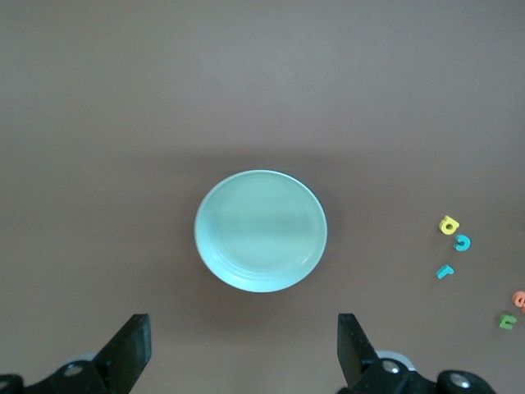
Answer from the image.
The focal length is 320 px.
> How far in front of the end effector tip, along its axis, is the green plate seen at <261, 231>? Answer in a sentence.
For the fingertips to be even with the green plate seen at <261, 231>, the arm must advance 0.335 metres.
